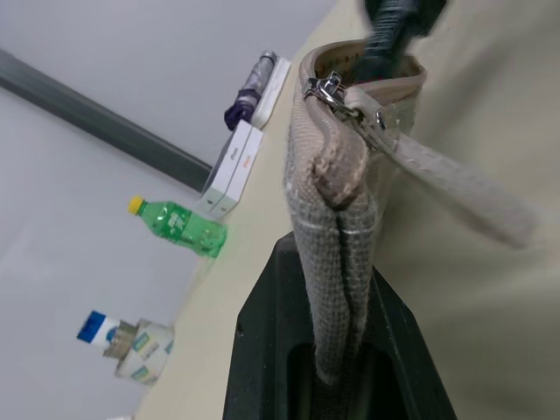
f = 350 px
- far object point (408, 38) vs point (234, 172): Point (234, 172).
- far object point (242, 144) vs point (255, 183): Point (242, 144).
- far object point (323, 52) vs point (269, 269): Point (323, 52).
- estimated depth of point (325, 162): 5.7 cm.
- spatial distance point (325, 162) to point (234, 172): 54.9 cm.
